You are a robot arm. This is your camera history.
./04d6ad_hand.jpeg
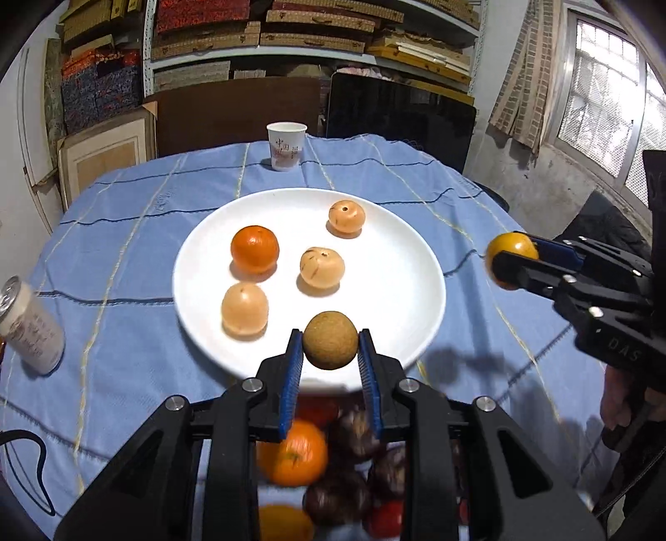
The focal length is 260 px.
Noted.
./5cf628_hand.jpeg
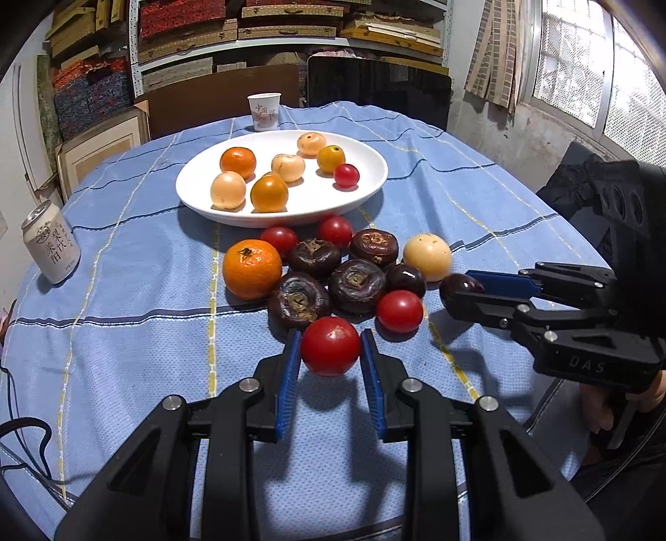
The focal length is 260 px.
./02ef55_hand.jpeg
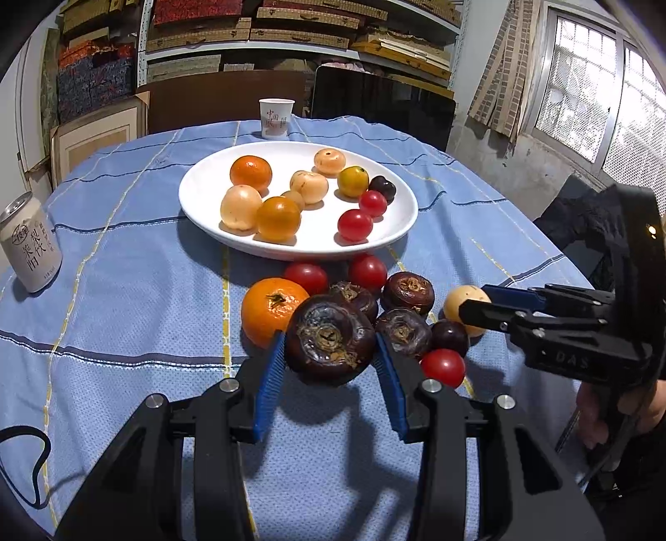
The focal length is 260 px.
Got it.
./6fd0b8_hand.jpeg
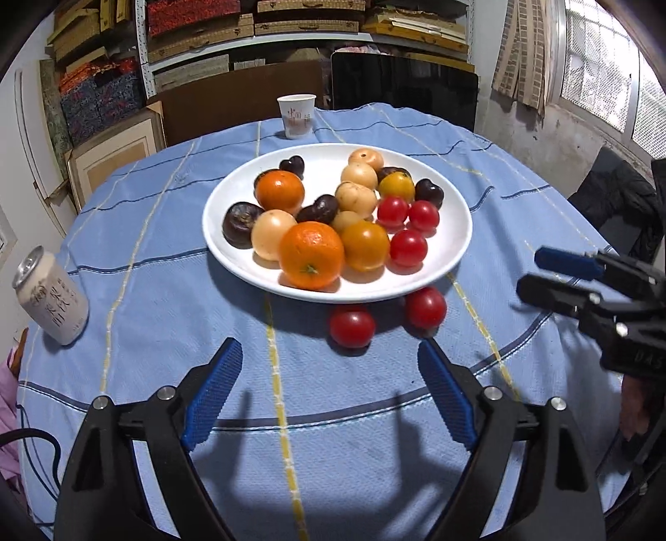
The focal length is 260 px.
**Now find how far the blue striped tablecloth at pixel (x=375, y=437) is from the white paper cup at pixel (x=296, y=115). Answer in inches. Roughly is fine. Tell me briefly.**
19 inches

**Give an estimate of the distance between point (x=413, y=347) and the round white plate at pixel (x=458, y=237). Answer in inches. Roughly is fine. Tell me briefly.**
Roughly 4 inches in a straight line.

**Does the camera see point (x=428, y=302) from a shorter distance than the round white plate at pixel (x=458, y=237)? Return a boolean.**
True

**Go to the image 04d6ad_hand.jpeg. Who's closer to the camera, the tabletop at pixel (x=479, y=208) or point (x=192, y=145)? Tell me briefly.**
The tabletop at pixel (x=479, y=208) is closest.

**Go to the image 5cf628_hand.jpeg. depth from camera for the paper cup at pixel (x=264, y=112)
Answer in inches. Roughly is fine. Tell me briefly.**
Looks like 18 inches.

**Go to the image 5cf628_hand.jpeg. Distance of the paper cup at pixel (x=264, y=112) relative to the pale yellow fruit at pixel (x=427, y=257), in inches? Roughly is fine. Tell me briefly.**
approx 19 inches

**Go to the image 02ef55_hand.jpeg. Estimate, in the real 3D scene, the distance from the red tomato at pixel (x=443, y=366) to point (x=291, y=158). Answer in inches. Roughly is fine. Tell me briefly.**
It's about 13 inches.

